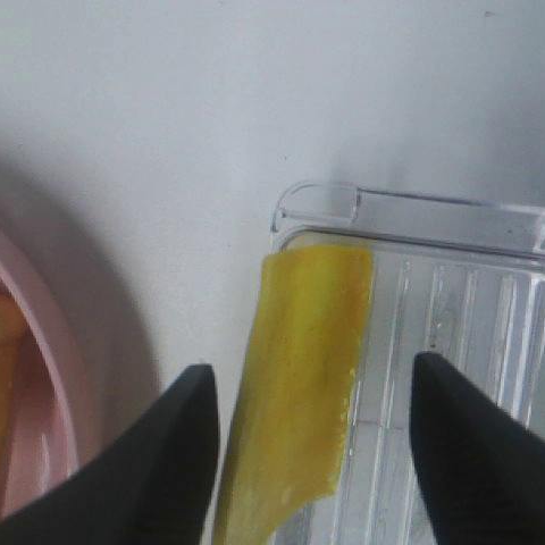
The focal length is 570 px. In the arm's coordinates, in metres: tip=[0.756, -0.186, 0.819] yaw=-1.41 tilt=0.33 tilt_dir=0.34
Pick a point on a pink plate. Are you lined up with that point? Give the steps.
Pink plate: pixel (52, 434)
Where the gripper would land: (310, 351)
Offset right in the image ~ -0.085 m
Offset up in the image ~ -0.033 m
Image right, in the arm's axes = (cos(yaw), sin(yaw)) = (cos(-1.41), sin(-1.41)) = (0.160, -0.987)
Image up, in the arm's axes = (-sin(yaw), cos(yaw)) = (0.987, 0.160)
Move = offset right * image right + offset up * image up = -0.085 * (0.160, -0.987) + (-0.033) * (0.987, 0.160) = (-0.046, 0.079) m
Target = tip + move = (0.756, -0.186) + (-0.046, 0.079) = (0.710, -0.107) m
Length of the move = sqrt((-0.046)**2 + 0.079**2) = 0.091 m
Lined up (within 0.02 m)? 0.091 >= 0.02, so no
